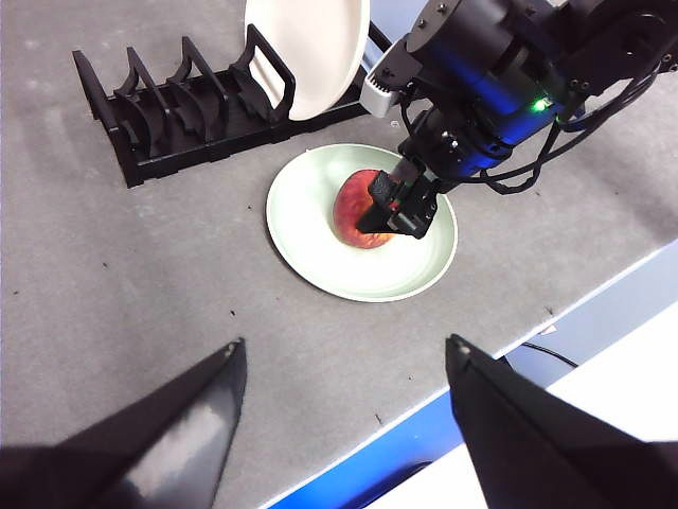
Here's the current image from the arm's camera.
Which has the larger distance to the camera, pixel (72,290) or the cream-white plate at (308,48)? the cream-white plate at (308,48)
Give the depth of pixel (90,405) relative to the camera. 380 mm
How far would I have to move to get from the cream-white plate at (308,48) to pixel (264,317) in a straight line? 307 mm
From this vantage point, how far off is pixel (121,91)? 516 mm
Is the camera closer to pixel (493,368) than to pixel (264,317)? yes
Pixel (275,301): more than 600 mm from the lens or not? no
